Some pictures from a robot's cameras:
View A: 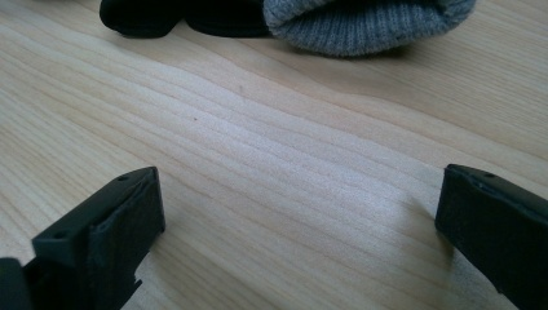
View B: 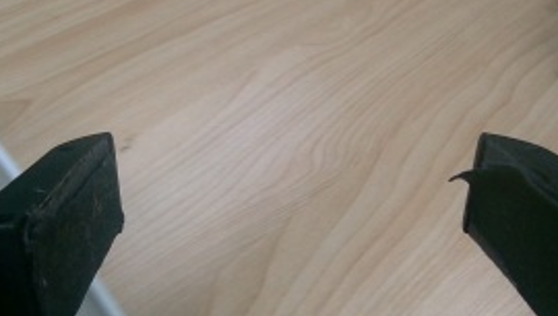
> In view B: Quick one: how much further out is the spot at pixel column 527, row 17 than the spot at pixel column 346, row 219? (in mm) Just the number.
127
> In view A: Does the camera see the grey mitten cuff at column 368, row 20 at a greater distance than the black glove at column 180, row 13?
no
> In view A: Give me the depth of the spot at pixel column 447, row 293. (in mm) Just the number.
88
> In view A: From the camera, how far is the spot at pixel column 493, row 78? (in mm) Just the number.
127
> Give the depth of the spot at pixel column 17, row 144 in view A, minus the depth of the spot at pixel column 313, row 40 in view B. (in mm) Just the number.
-228
